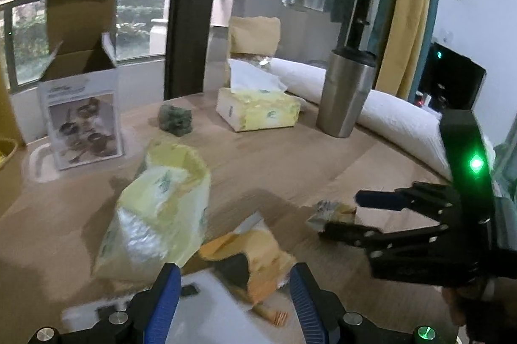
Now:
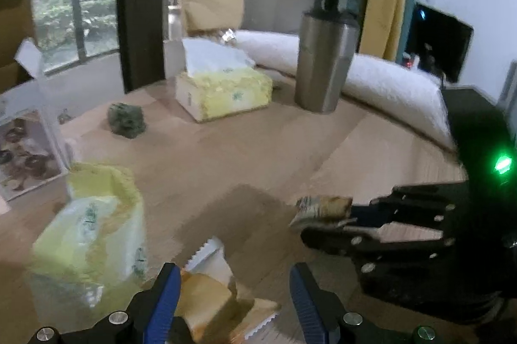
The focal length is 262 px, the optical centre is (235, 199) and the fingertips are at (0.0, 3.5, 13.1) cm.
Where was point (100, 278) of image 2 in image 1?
[168, 228]
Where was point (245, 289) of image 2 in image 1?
[283, 249]
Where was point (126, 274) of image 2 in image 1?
[192, 227]
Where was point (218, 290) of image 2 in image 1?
[266, 238]
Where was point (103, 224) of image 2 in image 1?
[175, 188]
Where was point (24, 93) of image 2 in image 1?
[104, 77]
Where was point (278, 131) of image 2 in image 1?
[301, 147]
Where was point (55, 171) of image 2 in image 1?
[112, 151]
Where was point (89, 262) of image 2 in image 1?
[159, 216]
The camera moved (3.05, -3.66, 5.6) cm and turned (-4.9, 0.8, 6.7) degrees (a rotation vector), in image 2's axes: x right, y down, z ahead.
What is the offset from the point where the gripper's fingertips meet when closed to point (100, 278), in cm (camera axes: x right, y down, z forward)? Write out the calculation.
In image 1: (168, 228)
Lens distortion: too large to triangulate
Depth: about 13.3 cm
Right of the camera: about -7.9 cm
Down from the camera: about 4.6 cm
From the fingertips = (right, down, depth) - fingertips = (-7.9, 4.6, 13.3) - (0.0, 3.5, 13.1) = (-7.9, 1.1, 0.2) cm
Would the fingertips close on that exact spot? no
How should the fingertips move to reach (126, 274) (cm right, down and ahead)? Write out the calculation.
In image 1: (192, 227)
Lens distortion: too large to triangulate
Depth: about 13.9 cm
Right of the camera: about -6.4 cm
Down from the camera: about 4.3 cm
From the fingertips = (right, down, depth) - fingertips = (-6.4, 4.3, 13.9) - (0.0, 3.5, 13.1) = (-6.4, 0.8, 0.8) cm
Would the fingertips close on that exact spot? no
